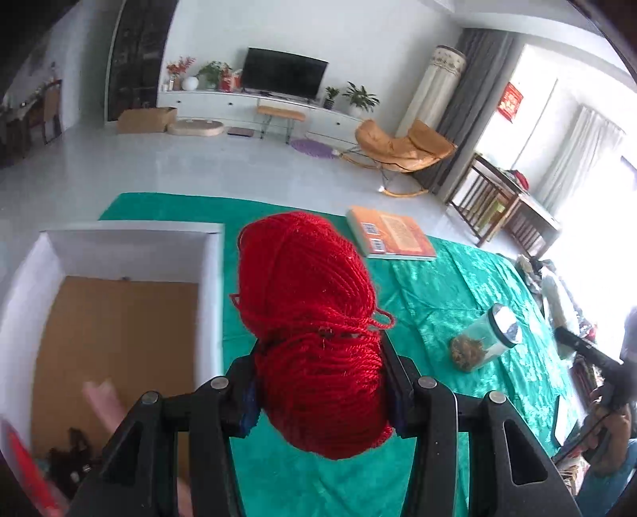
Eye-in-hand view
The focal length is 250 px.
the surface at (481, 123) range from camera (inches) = 69.0
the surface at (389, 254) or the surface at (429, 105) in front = surface at (389, 254)
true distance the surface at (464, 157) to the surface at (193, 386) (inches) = 109.5
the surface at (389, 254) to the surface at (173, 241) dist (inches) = 16.4
